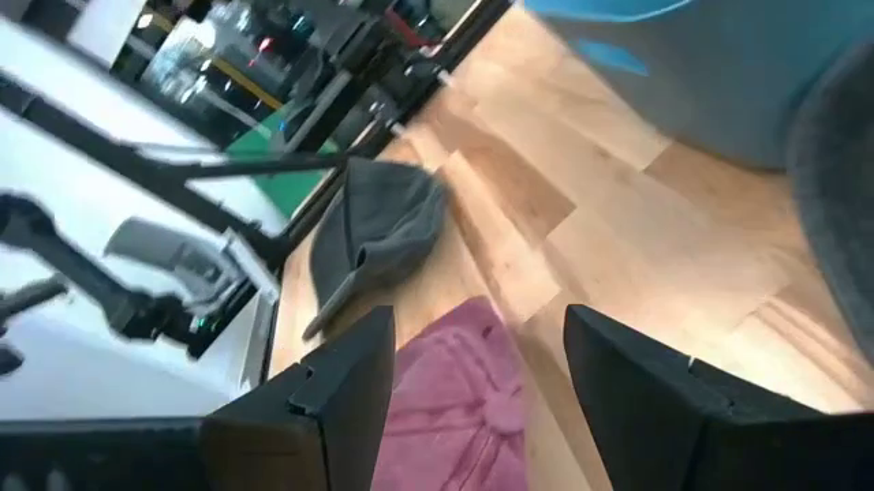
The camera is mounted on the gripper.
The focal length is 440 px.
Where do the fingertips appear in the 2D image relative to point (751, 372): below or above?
above
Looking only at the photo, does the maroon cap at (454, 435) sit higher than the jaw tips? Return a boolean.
false
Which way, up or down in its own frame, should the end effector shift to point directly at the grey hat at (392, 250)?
down
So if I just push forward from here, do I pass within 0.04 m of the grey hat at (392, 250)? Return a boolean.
false
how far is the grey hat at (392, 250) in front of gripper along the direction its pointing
26.8 cm
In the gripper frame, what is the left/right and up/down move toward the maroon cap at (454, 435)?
0.6 cm left, then 7.7 cm down
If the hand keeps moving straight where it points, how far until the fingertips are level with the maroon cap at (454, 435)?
4.3 cm
